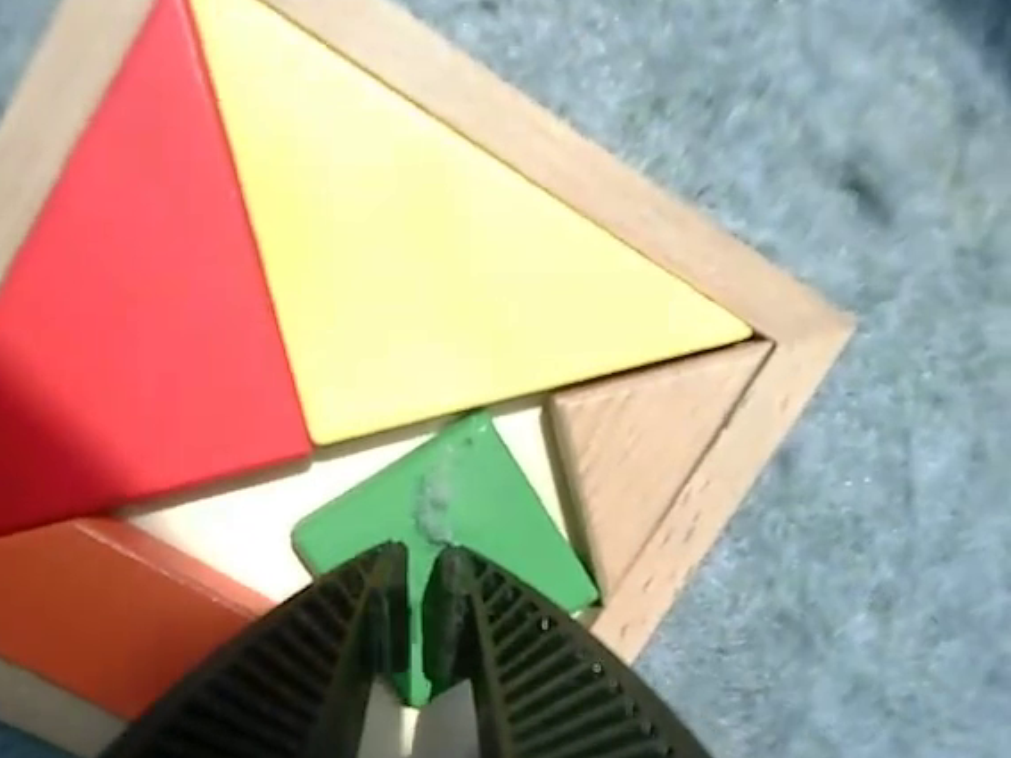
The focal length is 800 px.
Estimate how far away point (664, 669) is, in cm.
14.0
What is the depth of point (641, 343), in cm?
12.1
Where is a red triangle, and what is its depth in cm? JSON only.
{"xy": [122, 379], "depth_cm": 11.6}
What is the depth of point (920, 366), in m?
0.135
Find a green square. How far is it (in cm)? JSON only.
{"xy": [459, 491], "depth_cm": 12.4}
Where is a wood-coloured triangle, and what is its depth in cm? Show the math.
Location: (637, 432)
Opposite edges: (567, 391), (691, 472)
Size in pixels = √((691 − 567)² + (472 − 391)²) = 148 px
True size ≈ 2.4 cm
Distance from the camera = focal length × true size ÷ size in pixels = 800 × 2.4 ÷ 148 = 13.0 cm
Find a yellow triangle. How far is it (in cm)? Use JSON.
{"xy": [437, 286], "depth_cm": 11.7}
